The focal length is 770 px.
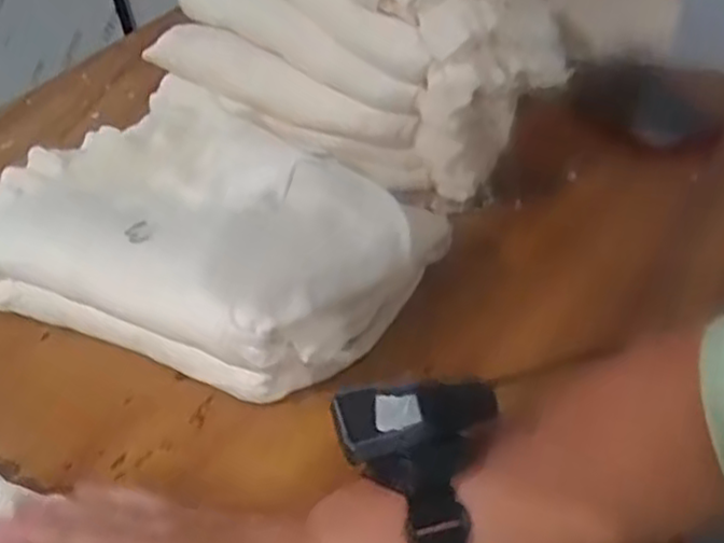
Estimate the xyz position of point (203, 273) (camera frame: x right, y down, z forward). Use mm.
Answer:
(-92, 1, 449)

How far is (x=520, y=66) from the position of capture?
21.03 inches

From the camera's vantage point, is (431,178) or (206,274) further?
(431,178)

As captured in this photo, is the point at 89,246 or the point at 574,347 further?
the point at 574,347

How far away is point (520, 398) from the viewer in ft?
1.10

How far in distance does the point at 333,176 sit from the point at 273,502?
0.22m

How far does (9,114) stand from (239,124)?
31.7 cm

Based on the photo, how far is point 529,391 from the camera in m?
0.34

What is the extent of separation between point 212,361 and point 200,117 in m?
0.22

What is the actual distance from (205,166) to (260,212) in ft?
0.26

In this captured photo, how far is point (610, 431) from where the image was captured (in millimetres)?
330

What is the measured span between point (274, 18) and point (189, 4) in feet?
0.30

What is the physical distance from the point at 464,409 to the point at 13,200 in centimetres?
37.7

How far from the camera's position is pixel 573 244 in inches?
23.48

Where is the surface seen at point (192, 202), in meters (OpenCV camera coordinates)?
(-0.119, -0.049, 0.541)

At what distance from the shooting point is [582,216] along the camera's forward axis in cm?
59.7

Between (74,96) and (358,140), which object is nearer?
(358,140)

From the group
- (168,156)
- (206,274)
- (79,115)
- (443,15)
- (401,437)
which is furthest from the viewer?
(79,115)

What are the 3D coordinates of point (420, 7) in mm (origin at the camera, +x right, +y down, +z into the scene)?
(40, -178, 517)

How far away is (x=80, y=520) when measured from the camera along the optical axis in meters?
0.36

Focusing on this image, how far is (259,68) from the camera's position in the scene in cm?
62.2

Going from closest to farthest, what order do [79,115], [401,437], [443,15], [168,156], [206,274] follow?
[401,437] → [206,274] → [443,15] → [168,156] → [79,115]

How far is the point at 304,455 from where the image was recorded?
475 millimetres
